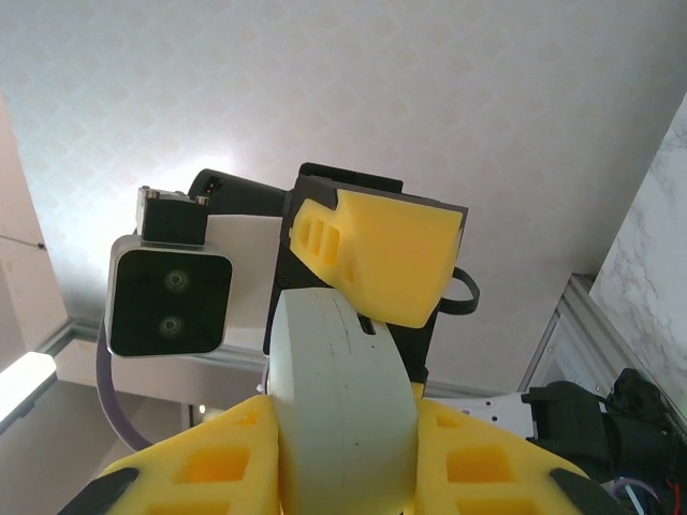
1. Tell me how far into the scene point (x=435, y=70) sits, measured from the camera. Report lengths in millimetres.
577
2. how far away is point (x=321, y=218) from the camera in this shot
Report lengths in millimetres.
122
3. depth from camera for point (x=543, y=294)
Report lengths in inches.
28.6
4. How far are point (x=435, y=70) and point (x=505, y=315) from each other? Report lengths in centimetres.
43.6
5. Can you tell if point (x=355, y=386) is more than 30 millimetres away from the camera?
yes
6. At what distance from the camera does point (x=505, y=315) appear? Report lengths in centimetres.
75.3
